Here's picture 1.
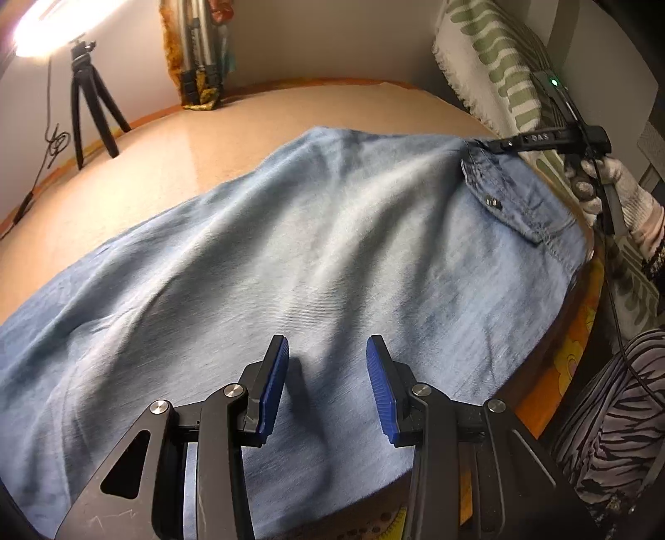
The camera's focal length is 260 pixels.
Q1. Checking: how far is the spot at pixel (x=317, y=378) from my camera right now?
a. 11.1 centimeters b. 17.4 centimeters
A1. a

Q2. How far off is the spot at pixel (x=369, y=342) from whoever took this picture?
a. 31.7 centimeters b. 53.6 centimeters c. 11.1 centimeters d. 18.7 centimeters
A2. c

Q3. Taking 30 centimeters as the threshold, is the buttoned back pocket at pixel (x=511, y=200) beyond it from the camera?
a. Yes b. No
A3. b

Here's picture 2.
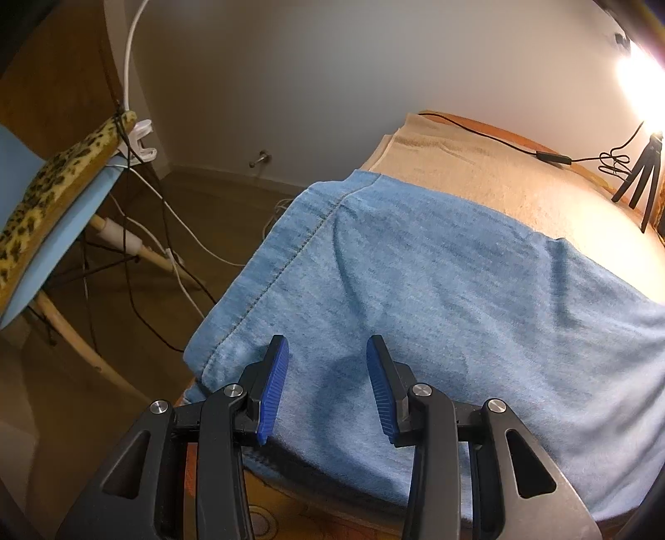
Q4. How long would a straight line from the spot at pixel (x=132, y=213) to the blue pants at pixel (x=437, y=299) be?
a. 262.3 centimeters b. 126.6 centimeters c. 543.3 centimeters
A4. b

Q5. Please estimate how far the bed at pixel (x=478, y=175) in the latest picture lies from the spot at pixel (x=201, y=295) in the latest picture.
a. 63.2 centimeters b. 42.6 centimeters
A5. a

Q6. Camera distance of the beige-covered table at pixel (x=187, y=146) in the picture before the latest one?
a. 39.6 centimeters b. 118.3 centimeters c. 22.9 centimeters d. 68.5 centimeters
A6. c

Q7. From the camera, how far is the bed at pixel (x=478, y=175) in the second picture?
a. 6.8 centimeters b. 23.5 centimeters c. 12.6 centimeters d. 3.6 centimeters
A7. b

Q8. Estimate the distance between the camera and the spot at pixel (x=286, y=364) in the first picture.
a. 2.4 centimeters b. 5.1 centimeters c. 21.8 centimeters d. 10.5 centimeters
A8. d

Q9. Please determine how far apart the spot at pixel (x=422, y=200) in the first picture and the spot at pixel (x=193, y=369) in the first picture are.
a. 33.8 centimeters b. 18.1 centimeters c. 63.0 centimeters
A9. b

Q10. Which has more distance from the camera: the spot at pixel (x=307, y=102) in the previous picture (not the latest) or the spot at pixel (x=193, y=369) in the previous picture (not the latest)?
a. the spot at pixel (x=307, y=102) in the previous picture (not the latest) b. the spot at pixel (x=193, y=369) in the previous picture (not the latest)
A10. a

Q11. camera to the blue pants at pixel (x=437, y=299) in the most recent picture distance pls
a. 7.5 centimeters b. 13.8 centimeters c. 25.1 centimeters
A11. b

